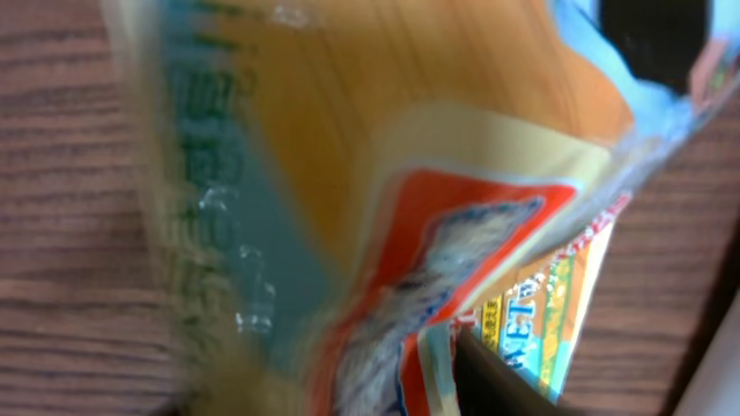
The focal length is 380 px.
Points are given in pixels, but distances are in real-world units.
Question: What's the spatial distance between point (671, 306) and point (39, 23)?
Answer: 23.6 cm

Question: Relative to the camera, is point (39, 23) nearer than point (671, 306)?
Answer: yes

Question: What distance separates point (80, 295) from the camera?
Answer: 12.0 cm

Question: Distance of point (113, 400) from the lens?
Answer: 12.3 cm

